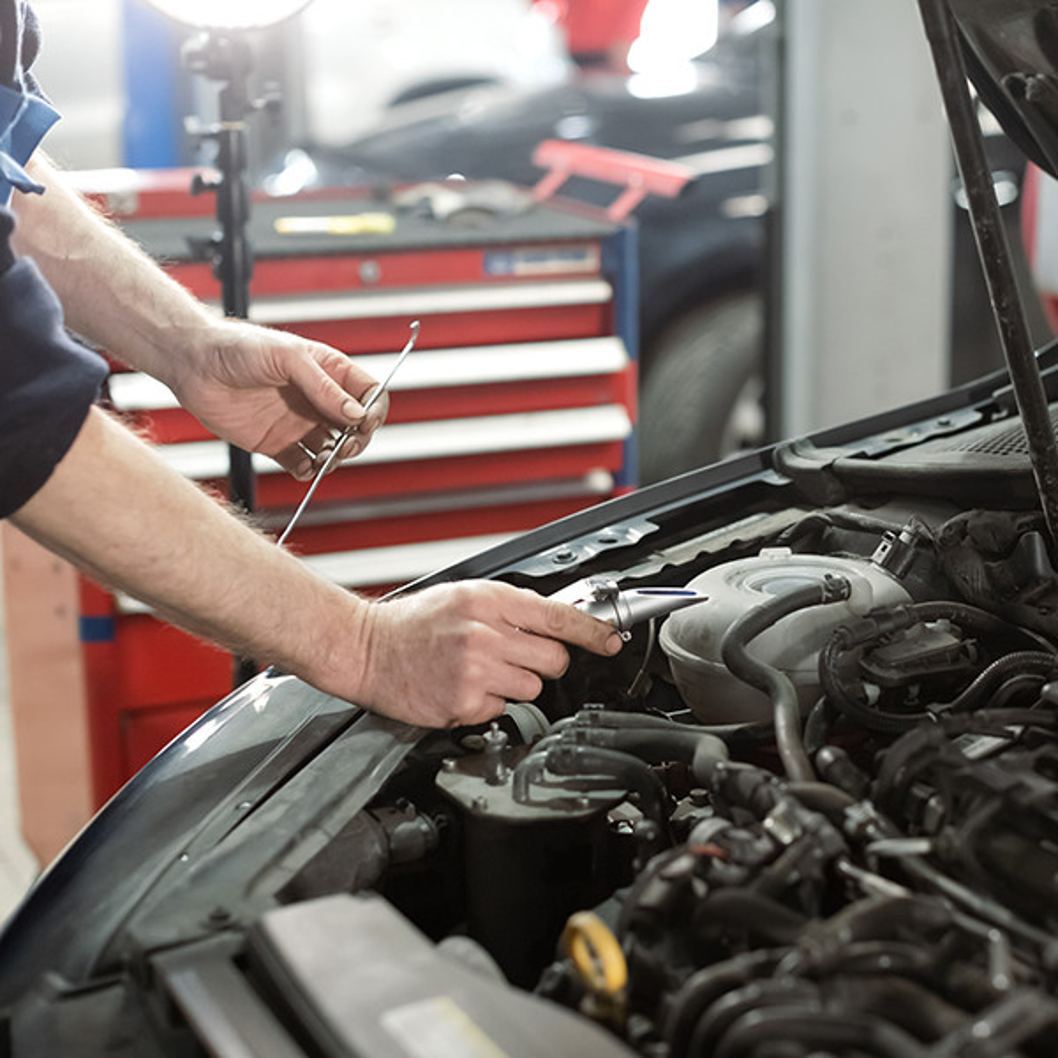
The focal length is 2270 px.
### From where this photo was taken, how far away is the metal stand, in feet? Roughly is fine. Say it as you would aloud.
six feet

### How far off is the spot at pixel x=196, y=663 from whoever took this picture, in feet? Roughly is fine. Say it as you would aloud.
seven feet

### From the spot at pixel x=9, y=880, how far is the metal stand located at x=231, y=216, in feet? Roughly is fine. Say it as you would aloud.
three feet

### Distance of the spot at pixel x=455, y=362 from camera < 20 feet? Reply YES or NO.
YES

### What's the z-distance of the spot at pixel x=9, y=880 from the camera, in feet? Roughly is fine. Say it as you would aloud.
eight feet

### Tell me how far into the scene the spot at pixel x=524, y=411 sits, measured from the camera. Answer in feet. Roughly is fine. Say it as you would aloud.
eight feet

